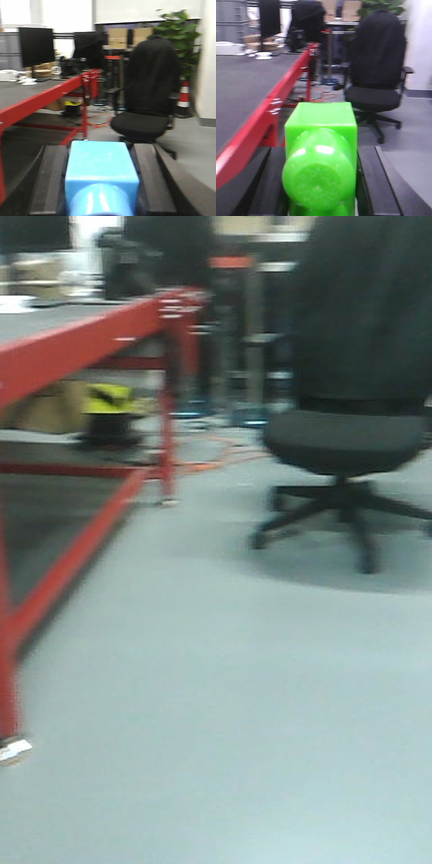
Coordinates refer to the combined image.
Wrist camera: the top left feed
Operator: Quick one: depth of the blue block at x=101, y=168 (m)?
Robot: Around 0.09 m.
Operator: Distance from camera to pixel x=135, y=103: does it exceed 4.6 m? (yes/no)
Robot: No.
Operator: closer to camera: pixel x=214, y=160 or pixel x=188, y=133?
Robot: Pixel x=214, y=160.
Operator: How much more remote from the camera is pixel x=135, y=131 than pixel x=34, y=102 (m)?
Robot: Around 0.35 m.
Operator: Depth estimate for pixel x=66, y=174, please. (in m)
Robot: Around 0.09 m.
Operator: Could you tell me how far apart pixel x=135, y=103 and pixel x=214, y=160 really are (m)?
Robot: Around 0.85 m.
